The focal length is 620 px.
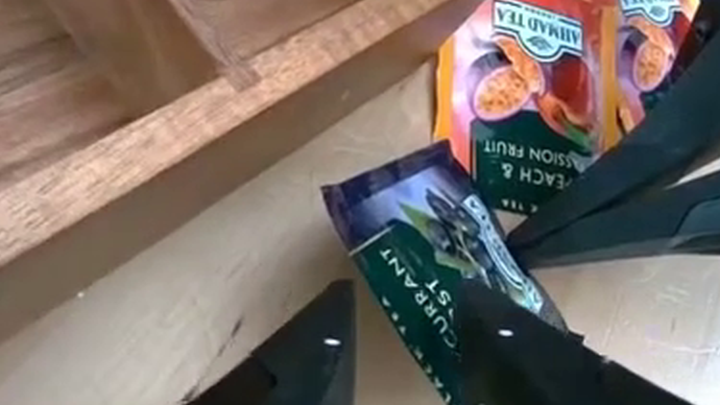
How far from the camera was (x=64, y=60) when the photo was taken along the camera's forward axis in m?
0.12

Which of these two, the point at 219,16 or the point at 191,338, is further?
the point at 219,16

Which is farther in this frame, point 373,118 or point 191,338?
point 373,118

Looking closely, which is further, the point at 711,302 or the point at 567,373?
the point at 711,302

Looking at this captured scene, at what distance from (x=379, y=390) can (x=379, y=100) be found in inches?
2.91

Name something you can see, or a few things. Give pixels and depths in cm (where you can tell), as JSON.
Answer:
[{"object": "dark blackcurrant tea sachet", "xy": [429, 240], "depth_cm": 13.2}, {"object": "wooden compartment tray", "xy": [95, 137]}]

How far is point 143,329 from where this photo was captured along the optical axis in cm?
11.7

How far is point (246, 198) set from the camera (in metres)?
0.14

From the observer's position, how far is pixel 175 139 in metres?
0.08

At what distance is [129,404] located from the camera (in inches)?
4.40

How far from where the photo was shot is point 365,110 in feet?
0.53

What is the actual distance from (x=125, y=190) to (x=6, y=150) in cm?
4.9

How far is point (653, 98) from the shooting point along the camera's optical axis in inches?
8.49

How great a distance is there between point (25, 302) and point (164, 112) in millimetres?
38

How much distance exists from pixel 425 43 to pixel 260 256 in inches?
2.43

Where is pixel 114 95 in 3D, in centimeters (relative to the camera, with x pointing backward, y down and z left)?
(-12.2, -2.2, 4.9)

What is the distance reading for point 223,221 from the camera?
0.13 meters

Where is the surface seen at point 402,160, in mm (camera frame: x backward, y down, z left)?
(-143, -10, -9)
